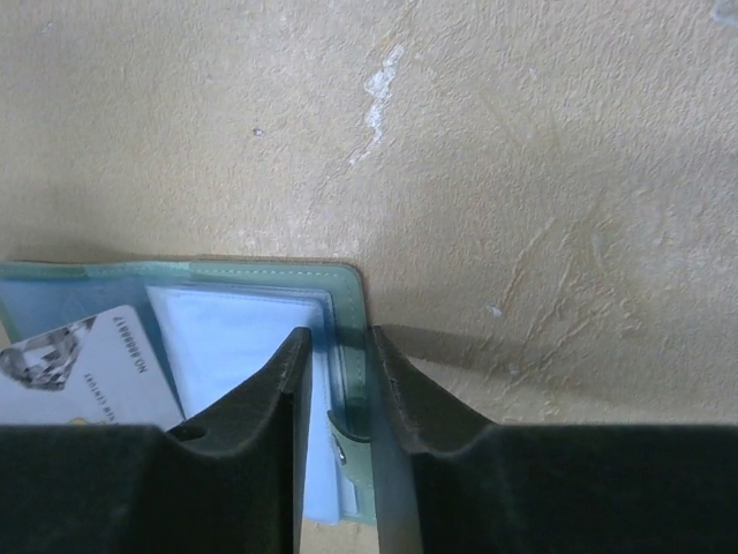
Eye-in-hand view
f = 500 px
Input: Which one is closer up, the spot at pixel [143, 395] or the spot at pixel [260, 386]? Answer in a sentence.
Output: That would be the spot at pixel [260, 386].
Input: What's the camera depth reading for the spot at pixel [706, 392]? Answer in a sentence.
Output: It's 12.7cm away.
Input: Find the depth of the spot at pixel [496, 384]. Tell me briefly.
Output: Depth: 14.6cm.
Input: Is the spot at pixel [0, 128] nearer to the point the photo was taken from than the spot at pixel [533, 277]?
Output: nope
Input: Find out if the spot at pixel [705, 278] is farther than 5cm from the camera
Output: yep
